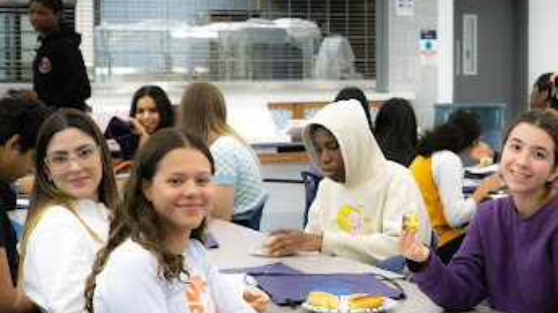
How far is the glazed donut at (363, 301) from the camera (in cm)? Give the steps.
Endpoints: (347, 301), (384, 301)
True span ≈ 10.3 cm
Span in pixels = 384 - 347 = 37 px
Focal length ≈ 1120 px
Distance = focal length × true span / span in pixels = 1120 × 10.3 / 37 = 311.8 cm
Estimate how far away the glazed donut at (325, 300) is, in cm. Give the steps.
Endpoints: (306, 298), (340, 301)
True span ≈ 9.7 cm
Span in pixels = √((340 - 306)² + (301 - 298)²) = 34 px
Distance = focal length × true span / span in pixels = 1120 × 9.7 / 34 = 319.5 cm
